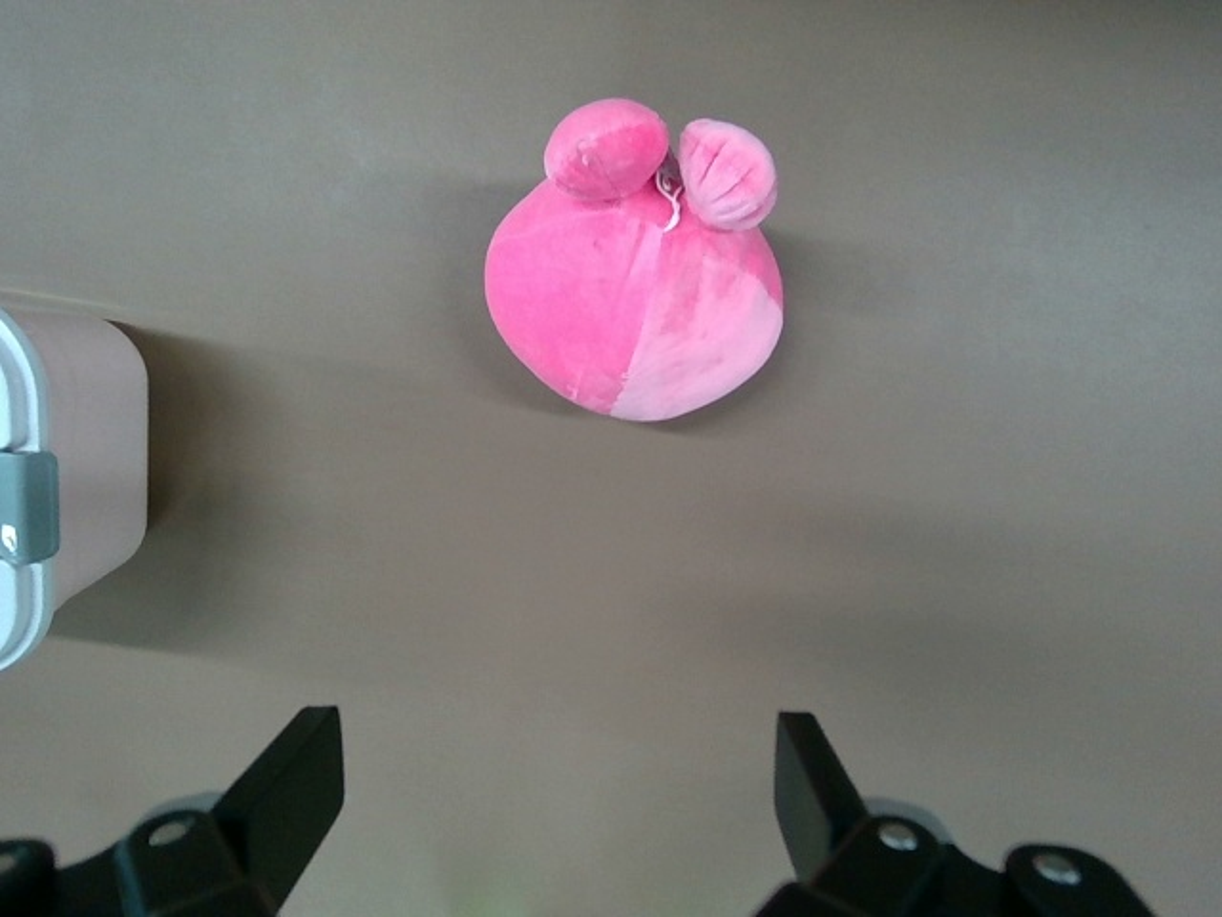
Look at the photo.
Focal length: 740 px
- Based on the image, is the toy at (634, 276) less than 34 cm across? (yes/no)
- Yes
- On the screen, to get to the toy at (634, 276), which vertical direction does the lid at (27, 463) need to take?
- Up
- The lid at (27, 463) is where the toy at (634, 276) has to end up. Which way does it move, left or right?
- Left
